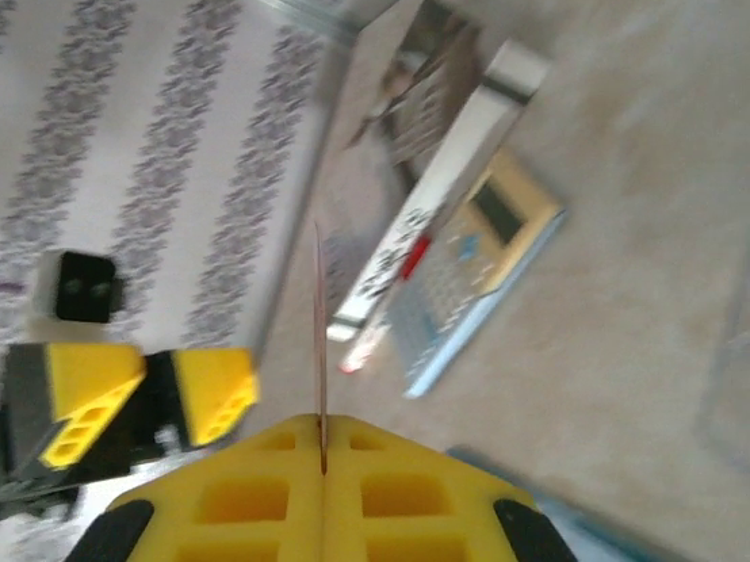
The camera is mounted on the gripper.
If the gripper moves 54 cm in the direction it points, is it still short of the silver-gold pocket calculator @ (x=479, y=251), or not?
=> Nope
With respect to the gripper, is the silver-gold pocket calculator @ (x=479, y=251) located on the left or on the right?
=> Right
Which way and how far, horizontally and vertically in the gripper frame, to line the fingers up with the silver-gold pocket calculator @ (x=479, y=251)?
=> 10.4 cm right, 8.0 cm down
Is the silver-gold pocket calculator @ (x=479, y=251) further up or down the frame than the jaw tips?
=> Up
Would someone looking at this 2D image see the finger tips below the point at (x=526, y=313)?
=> Yep
